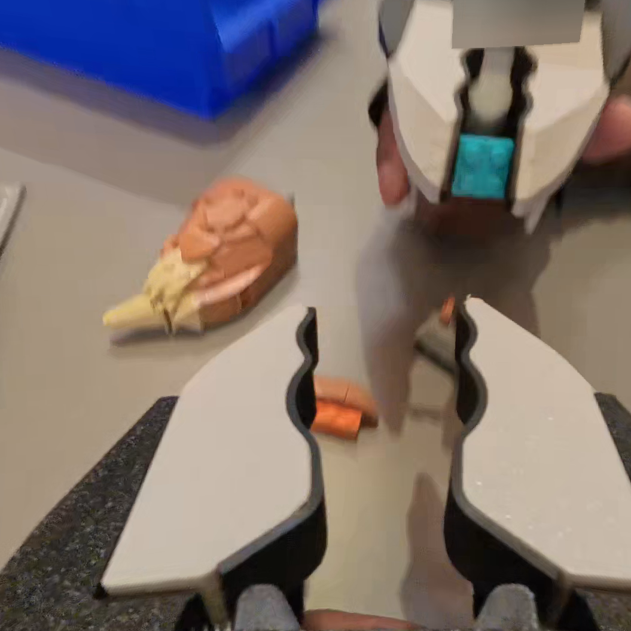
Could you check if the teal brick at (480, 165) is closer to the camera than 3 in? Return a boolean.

false

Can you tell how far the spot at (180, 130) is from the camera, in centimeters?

32.5 cm

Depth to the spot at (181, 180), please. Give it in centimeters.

29.4 cm

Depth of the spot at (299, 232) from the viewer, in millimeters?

275 mm

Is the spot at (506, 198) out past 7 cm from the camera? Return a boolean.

true

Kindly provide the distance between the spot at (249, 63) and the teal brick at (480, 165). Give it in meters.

0.231 m

